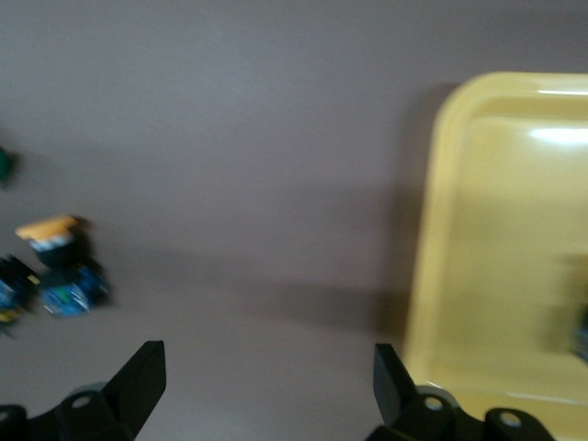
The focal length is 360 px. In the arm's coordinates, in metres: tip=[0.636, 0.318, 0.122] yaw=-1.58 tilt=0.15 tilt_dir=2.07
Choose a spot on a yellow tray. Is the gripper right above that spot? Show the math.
Yellow tray: pixel (501, 282)
Going straight down, the gripper lands at: (301, 267)
Gap right in the picture ~ 0.153 m
Gap up in the picture ~ -0.007 m
Picture right, in the arm's axes = (cos(yaw), sin(yaw)) = (cos(-1.58), sin(-1.58)) = (-0.009, -1.000)
Picture up, in the arm's axes = (-sin(yaw), cos(yaw)) = (1.000, -0.009)
Move = gap right * picture right + gap up * picture up = 0.153 * (-0.009, -1.000) + (-0.007) * (1.000, -0.009) = (-0.008, -0.153) m
New position = tip + move = (0.636, 0.318) + (-0.008, -0.153) = (0.628, 0.165) m
Length of the move = sqrt((-0.008)**2 + (-0.153)**2) = 0.153 m
Lined up (within 0.02 m)? 0.153 >= 0.02, so no
